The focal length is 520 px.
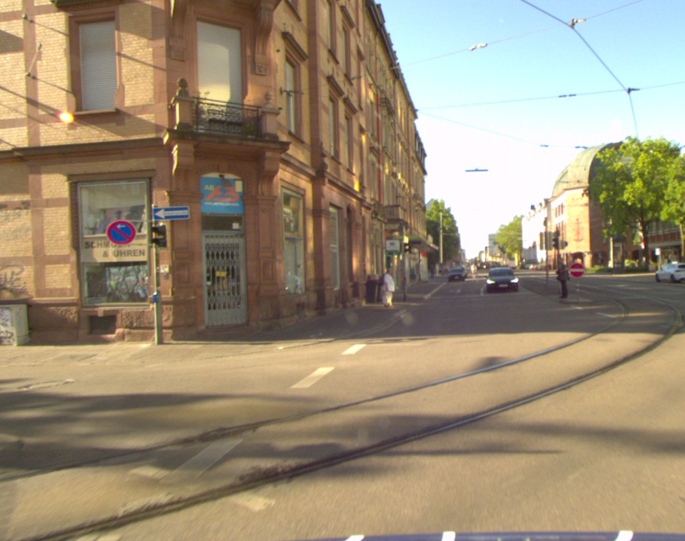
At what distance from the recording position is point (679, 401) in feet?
25.8

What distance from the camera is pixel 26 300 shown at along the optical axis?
50.1 feet

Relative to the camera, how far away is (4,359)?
14.3 metres

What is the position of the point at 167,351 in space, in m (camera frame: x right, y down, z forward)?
(-4.24, 2.09, 14.66)

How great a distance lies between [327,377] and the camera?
343 inches

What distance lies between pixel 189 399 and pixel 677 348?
41.1 ft

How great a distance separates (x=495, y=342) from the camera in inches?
681

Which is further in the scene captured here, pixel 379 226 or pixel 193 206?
pixel 379 226

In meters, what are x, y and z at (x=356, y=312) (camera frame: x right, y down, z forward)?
(0.72, 1.58, 19.82)

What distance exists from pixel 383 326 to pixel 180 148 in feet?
22.0

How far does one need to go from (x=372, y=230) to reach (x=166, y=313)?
14.5 meters

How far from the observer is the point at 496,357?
45.6 ft

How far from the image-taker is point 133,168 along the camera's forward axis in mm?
13931

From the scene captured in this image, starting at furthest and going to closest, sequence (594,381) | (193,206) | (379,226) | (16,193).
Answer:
(379,226) > (16,193) > (193,206) > (594,381)

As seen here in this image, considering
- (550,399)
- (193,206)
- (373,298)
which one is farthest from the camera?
(373,298)

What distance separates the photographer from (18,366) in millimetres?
13507

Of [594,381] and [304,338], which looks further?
[304,338]

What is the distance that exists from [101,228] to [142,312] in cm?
250

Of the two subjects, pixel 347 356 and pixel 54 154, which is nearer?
pixel 347 356

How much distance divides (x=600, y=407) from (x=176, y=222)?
10.2 m

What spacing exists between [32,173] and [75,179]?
130cm

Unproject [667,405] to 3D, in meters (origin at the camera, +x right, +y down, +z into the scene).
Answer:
(5.38, 2.25, 7.73)

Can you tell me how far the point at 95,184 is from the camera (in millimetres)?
14367
